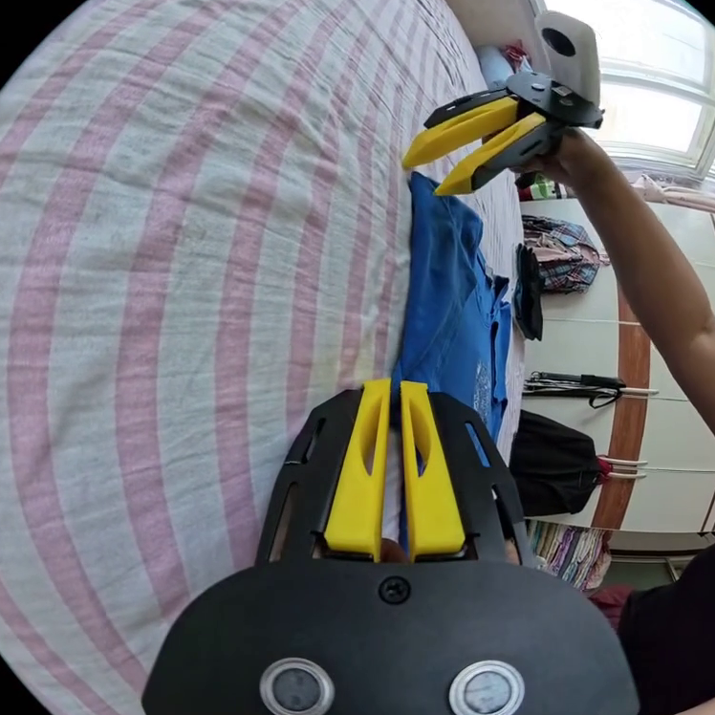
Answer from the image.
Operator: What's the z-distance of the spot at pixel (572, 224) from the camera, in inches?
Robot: 107.2 inches
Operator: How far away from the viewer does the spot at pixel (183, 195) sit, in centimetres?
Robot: 15.0 centimetres
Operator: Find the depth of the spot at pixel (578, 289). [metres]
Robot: 2.685 metres
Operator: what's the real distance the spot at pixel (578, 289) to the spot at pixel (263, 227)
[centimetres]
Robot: 389.8 centimetres
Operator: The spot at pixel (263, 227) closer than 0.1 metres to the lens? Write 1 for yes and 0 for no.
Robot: 0
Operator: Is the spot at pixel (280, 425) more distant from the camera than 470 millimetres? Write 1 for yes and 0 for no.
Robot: 0
